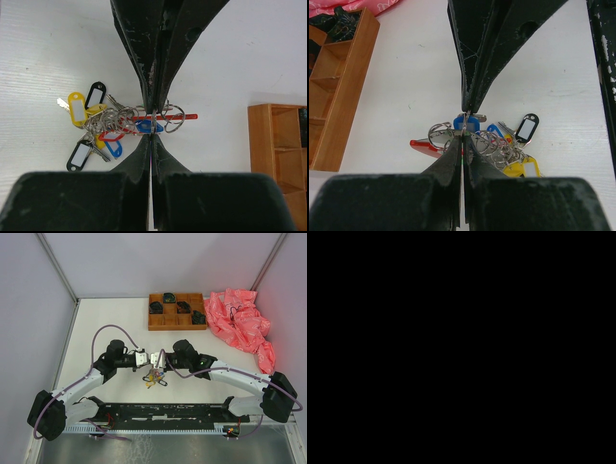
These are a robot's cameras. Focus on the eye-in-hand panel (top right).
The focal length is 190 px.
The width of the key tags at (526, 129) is two centimetres.
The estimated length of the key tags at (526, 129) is five centimetres.
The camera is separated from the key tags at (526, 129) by twenty-seven centimetres.
